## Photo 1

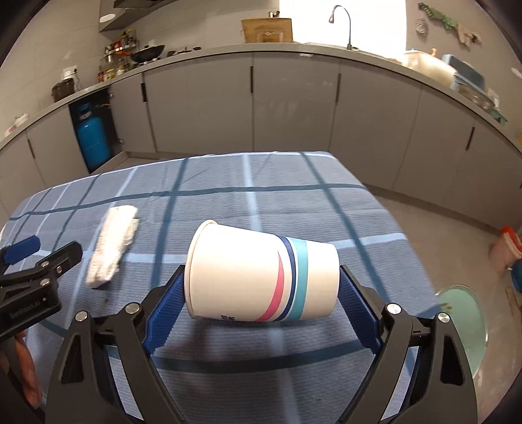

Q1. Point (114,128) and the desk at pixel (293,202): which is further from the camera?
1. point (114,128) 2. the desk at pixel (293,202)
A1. 1. point (114,128)

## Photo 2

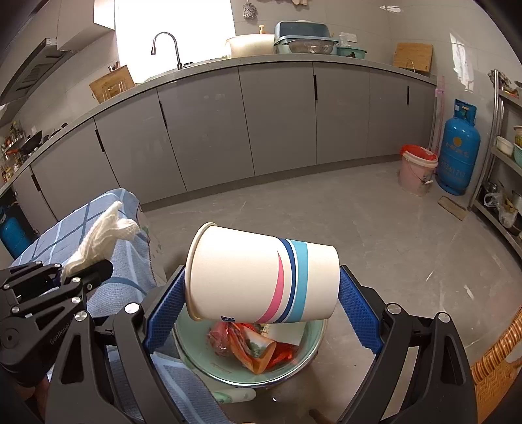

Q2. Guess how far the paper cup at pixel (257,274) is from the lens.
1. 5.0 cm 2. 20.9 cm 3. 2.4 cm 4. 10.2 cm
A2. 4. 10.2 cm

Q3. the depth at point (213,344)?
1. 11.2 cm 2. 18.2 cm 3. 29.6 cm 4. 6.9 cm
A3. 3. 29.6 cm

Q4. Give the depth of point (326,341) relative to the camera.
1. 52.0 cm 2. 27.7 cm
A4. 1. 52.0 cm

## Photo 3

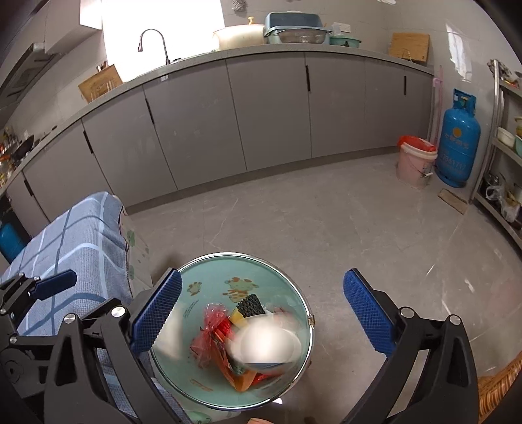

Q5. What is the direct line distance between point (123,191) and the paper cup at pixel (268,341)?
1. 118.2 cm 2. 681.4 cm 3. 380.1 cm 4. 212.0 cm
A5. 1. 118.2 cm

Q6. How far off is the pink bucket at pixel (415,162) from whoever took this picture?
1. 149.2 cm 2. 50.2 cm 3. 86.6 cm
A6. 3. 86.6 cm

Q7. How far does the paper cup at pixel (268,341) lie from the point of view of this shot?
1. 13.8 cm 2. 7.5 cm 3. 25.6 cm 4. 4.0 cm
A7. 3. 25.6 cm

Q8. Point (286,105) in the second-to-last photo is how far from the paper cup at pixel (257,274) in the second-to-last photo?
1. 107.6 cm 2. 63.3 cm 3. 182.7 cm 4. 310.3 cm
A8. 1. 107.6 cm

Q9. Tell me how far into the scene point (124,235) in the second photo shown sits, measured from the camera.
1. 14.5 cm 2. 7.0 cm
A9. 1. 14.5 cm

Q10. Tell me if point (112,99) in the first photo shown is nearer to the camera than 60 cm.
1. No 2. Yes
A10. 1. No

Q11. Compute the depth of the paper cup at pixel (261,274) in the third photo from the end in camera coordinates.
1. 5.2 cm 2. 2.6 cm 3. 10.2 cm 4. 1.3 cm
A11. 3. 10.2 cm

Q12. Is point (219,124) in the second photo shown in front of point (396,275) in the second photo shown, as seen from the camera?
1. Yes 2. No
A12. 2. No

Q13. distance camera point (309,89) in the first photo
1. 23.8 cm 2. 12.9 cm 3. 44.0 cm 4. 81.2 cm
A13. 4. 81.2 cm

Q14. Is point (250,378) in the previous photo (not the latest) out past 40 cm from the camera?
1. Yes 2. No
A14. 2. No

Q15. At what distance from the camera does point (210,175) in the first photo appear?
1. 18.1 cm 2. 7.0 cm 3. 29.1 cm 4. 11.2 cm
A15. 3. 29.1 cm

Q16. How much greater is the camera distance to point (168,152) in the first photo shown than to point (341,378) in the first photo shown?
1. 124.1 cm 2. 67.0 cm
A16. 1. 124.1 cm

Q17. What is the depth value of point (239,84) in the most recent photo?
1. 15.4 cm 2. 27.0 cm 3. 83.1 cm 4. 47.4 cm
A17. 3. 83.1 cm

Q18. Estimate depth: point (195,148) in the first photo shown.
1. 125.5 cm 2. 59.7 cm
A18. 1. 125.5 cm

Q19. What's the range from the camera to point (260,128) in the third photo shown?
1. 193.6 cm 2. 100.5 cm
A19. 2. 100.5 cm

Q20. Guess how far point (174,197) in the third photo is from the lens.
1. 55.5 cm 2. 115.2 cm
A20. 2. 115.2 cm

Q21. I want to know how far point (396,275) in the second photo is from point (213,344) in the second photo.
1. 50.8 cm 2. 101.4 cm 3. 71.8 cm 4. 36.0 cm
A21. 3. 71.8 cm

